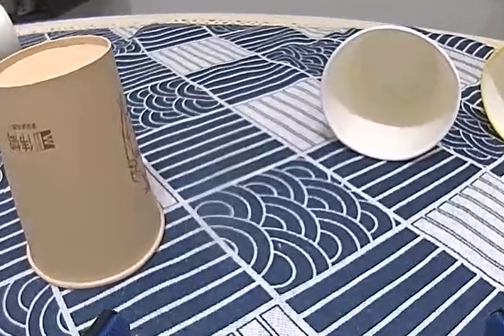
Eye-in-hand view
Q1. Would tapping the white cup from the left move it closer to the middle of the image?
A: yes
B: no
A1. B

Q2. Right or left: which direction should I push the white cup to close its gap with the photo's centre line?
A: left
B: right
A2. A

